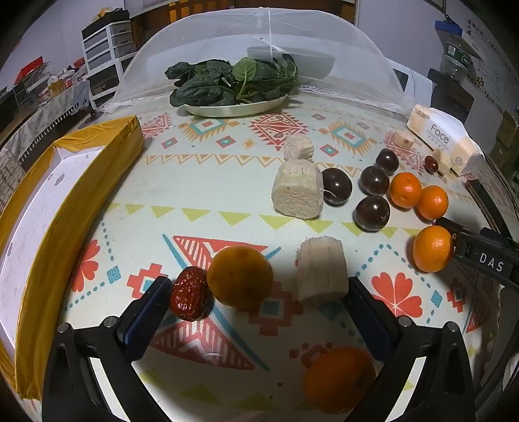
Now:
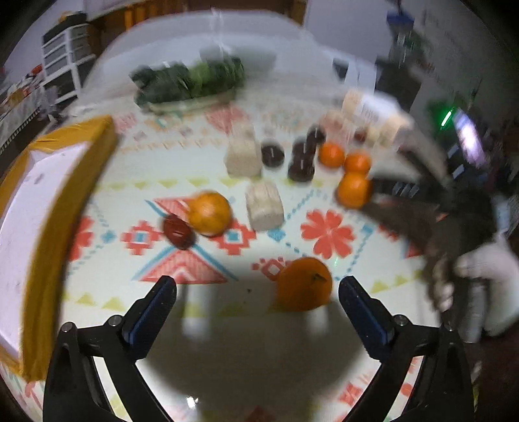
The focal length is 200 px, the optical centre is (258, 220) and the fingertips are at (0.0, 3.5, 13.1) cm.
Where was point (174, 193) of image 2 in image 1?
[200, 230]
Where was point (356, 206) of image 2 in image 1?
[431, 270]
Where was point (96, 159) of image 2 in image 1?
[113, 167]
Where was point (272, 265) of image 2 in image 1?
[316, 352]
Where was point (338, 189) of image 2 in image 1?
[414, 246]
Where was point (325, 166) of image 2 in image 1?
[397, 205]
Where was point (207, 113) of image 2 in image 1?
[254, 121]
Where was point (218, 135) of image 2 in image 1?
[266, 150]
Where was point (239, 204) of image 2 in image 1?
[286, 260]
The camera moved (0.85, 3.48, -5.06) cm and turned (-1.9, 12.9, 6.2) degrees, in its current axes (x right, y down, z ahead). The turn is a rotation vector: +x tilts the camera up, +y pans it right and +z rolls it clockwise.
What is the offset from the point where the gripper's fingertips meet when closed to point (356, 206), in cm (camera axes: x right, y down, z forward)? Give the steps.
Same point in image 1: (431, 270)
Lens distortion: too large to triangulate
Estimated depth ≈ 18.2 cm
Right of the camera ≈ 9.8 cm
Down from the camera ≈ -1.4 cm
From the fingertips = (right, down, depth) − fingertips = (9.8, -1.4, 18.2) − (0.0, 3.5, 13.1) = (9.8, -4.9, 5.1) cm
Would the fingertips close on that exact spot? no
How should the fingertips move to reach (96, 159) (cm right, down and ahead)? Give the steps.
Same point in image 1: (113, 167)
Lens distortion: too large to triangulate
Estimated depth ≈ 16.6 cm
Right of the camera ≈ -18.7 cm
Down from the camera ≈ -7.0 cm
From the fingertips = (right, down, depth) − fingertips = (-18.7, -7.0, 16.6) − (0.0, 3.5, 13.1) = (-18.7, -10.5, 3.5) cm
Would the fingertips close on that exact spot? no
